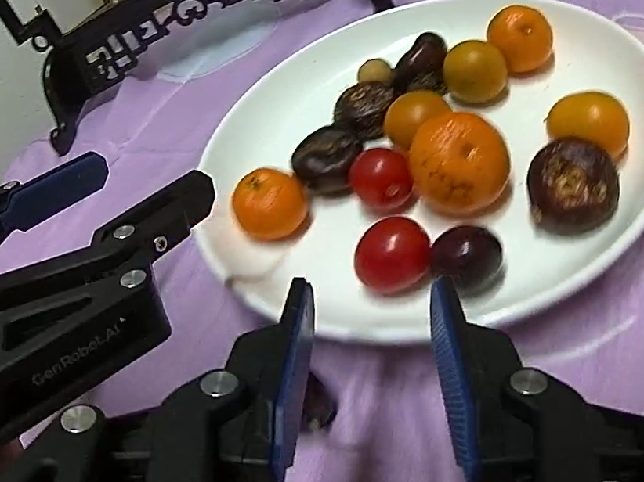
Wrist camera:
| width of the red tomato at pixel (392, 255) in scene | 0.032 m |
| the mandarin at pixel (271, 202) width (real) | 0.040 m |
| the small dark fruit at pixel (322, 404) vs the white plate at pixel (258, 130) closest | the small dark fruit |
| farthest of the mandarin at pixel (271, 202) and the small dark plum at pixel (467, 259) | the mandarin |
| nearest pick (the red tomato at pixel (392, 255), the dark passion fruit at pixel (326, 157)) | the red tomato |
